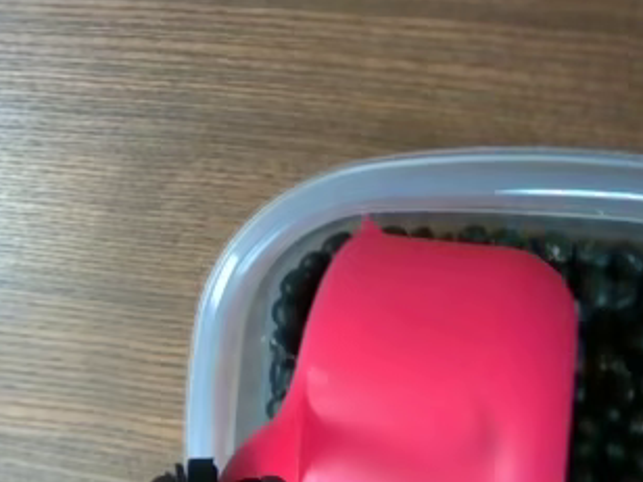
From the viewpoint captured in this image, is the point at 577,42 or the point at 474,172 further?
the point at 577,42

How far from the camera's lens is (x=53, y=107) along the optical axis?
0.726ft

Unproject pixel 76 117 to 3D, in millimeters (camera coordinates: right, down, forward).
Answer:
(-83, -42, 221)

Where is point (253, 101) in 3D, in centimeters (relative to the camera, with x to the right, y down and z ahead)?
(-2.3, -4.5, 21.9)

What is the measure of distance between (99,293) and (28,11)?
0.10m

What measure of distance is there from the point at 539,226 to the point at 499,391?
65 mm

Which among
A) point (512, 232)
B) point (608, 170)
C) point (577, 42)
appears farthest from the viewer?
point (577, 42)

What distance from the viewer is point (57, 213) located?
0.22 metres

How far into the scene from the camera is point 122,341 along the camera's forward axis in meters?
0.22

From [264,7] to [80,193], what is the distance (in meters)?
0.09

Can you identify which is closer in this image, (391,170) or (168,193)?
(391,170)

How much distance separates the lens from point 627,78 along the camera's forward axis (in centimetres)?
21.5

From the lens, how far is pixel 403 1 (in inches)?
8.54

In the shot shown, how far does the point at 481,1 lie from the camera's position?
0.22 metres

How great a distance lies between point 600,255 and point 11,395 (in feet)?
0.63

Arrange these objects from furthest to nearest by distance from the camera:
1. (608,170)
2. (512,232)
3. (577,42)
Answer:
(577,42) > (512,232) > (608,170)

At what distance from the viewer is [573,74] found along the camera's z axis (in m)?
0.22

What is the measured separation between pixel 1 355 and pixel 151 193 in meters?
0.08

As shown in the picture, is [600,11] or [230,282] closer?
[230,282]

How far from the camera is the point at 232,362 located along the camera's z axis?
0.15 meters

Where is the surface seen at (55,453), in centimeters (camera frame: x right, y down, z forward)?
(-9.3, 7.5, 22.5)

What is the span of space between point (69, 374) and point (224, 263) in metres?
0.11

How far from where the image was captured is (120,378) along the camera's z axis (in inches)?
8.78
